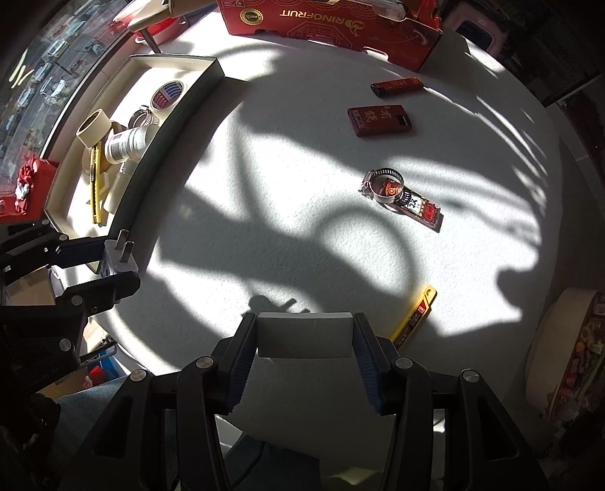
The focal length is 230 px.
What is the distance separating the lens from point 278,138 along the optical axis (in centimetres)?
21.9

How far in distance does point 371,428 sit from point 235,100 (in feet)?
1.394

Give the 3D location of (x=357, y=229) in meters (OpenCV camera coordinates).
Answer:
(0.051, -0.028, 0.220)

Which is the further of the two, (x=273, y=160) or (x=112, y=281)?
(x=273, y=160)

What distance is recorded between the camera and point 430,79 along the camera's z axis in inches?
8.67

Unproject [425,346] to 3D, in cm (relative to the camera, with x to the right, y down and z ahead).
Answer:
(13.4, 9.8, 22.1)

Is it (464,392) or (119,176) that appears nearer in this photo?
(464,392)

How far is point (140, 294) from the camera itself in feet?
0.718

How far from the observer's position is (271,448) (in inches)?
8.54

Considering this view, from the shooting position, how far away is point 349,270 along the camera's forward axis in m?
0.220

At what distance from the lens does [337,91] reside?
0.721ft

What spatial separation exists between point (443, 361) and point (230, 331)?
0.243 metres

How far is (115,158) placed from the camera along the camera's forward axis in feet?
0.606

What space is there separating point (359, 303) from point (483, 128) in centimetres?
30.6

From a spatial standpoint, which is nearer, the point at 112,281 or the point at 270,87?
the point at 112,281

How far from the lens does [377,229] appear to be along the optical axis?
0.220m

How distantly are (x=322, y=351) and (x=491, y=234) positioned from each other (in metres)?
0.259

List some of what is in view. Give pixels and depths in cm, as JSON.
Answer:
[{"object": "hose clamp", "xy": [382, 181], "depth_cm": 21.0}, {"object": "white rectangular block", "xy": [303, 334], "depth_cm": 11.3}, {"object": "plug", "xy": [121, 255], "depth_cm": 11.6}, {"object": "dark red flat box", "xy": [380, 120], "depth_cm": 21.0}, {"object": "yellow cutter", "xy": [414, 315], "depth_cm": 21.1}, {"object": "red lighter", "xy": [397, 86], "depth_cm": 21.0}]
